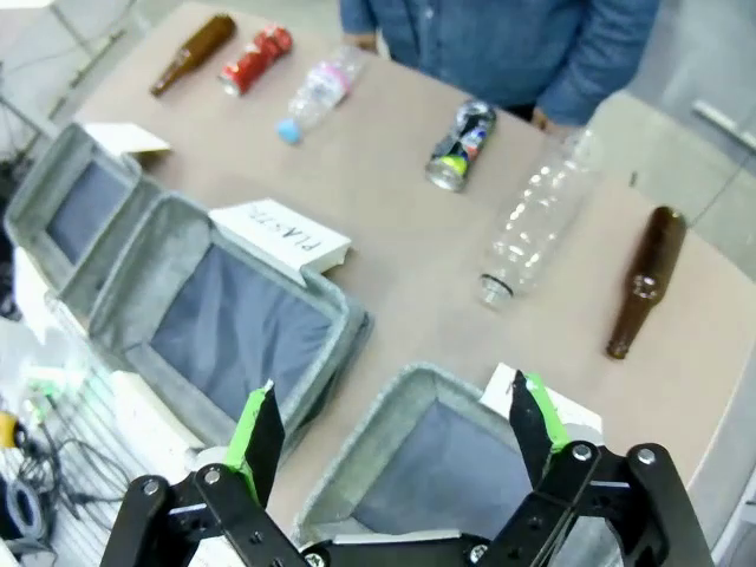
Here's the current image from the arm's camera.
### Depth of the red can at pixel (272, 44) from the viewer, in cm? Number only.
58.0

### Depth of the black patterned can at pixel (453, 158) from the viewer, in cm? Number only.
48.7

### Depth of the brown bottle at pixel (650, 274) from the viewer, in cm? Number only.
41.8

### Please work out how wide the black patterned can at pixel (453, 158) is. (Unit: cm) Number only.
4.4

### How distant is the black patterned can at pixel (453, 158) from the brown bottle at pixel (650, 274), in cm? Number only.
26.7

